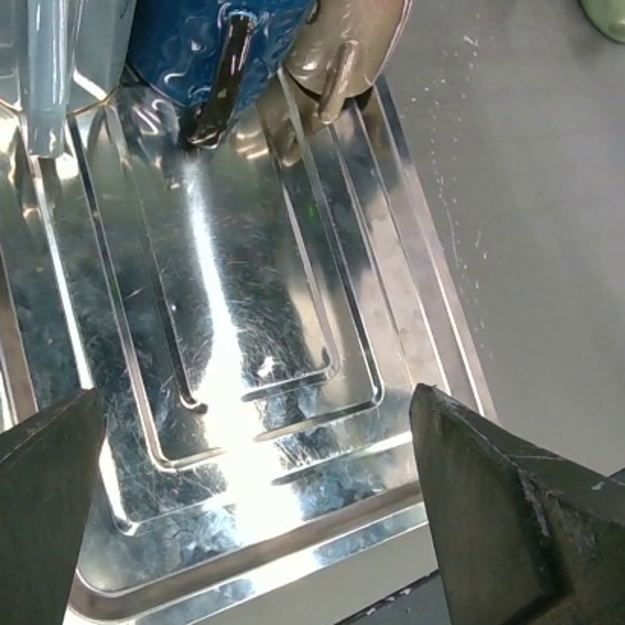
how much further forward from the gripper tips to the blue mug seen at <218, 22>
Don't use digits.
nineteen centimetres
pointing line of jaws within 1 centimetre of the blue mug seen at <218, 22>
no
